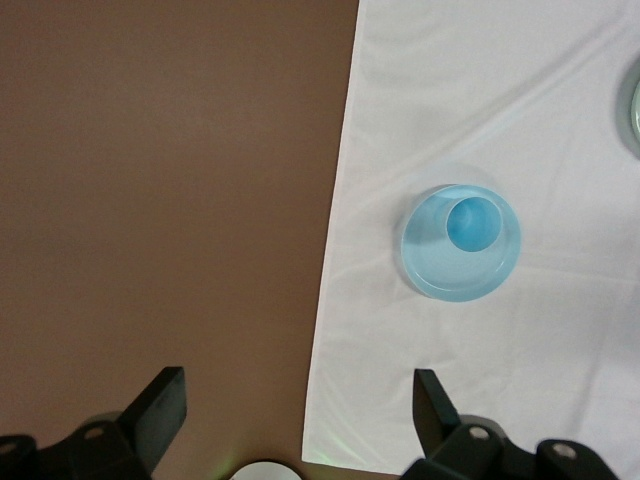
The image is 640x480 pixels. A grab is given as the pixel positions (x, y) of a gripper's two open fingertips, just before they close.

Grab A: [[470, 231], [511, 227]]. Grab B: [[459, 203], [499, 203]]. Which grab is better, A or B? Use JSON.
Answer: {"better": "A", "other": "slips"}

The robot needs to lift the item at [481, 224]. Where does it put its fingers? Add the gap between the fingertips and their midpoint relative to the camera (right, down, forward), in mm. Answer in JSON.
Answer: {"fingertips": [[471, 195], [477, 254]], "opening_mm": 86, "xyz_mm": [215, -27, 548]}

